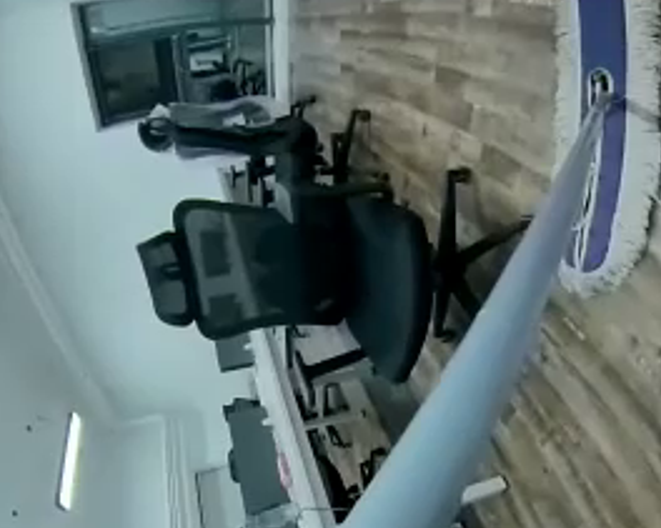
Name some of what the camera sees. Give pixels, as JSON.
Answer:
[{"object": "pale handle", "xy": [451, 416]}]

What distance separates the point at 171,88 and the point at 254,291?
3.567 metres

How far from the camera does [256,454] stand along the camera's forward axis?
192.7 centimetres

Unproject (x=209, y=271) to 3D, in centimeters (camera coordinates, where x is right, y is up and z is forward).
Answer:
(-46.9, -1.4, 146.4)

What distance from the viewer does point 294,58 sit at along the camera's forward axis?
379.1cm

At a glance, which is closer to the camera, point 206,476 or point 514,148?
point 514,148

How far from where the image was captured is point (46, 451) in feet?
11.749

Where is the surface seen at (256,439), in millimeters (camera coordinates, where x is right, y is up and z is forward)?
(-442, -1016, 2036)

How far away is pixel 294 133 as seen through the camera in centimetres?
216.3

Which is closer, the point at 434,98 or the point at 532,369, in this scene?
the point at 532,369

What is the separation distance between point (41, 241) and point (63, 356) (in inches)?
58.70

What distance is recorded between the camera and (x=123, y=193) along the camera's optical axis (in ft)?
12.995

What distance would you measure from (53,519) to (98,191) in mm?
3826

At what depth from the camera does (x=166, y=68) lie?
396.0 centimetres

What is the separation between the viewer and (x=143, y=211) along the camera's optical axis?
4093 mm

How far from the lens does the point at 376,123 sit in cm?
228.7

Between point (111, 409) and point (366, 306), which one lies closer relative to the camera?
point (366, 306)

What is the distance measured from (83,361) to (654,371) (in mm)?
5548
